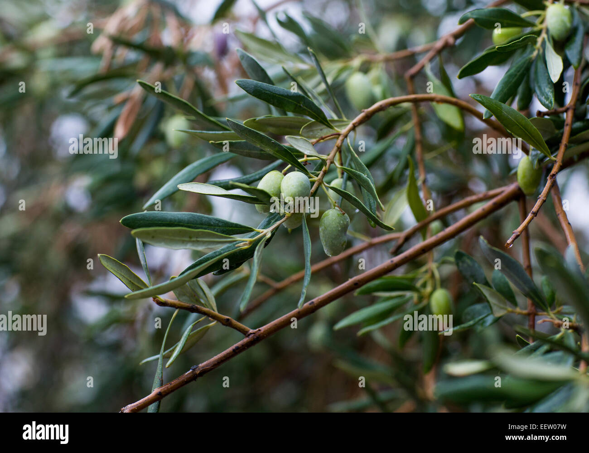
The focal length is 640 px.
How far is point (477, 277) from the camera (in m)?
0.345
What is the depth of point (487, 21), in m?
0.330
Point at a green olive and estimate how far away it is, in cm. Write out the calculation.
Location: (333, 231)
Opposite edges: (332, 256), (335, 209)
Size in pixels = √((335 − 332)² + (256 − 209)²) = 47 px
Physical size ≈ 2.0 cm
Depth = focal length × physical size ÷ size in pixels = 640 × 2.0 ÷ 47 = 27.2 cm
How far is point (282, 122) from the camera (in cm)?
31.0
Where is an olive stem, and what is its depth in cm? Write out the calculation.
Location: (558, 159)
Opposite edges: (510, 246), (583, 65)
Size in pixels = √((583 − 510)² + (246 − 65)²) = 195 px
Physical size ≈ 8.6 cm
Depth = focal length × physical size ÷ size in pixels = 640 × 8.6 ÷ 195 = 28.2 cm
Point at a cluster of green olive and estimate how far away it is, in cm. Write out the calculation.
Location: (296, 207)
Opposite edges: (265, 174), (346, 239)
Size in pixels = √((346 − 265)² + (239 − 174)²) = 104 px
Physical size ≈ 4.4 cm
Depth = focal length × physical size ÷ size in pixels = 640 × 4.4 ÷ 104 = 27.1 cm
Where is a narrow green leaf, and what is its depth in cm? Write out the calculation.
Location: (184, 221)
Opposite edges: (123, 217), (254, 229)
Size in pixels = √((254 − 123)² + (229 − 217)²) = 132 px
Physical size ≈ 5.7 cm
Depth = focal length × physical size ÷ size in pixels = 640 × 5.7 ÷ 132 = 27.6 cm
